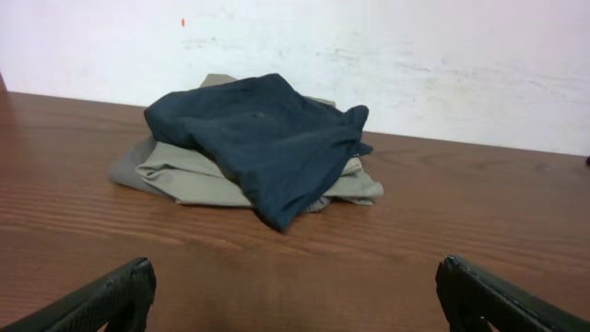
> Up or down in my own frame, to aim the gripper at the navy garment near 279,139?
It's down in the gripper's frame.
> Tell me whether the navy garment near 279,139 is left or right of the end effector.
Confirmed: left.
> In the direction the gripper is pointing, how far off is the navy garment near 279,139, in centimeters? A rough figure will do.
Still 29 cm.
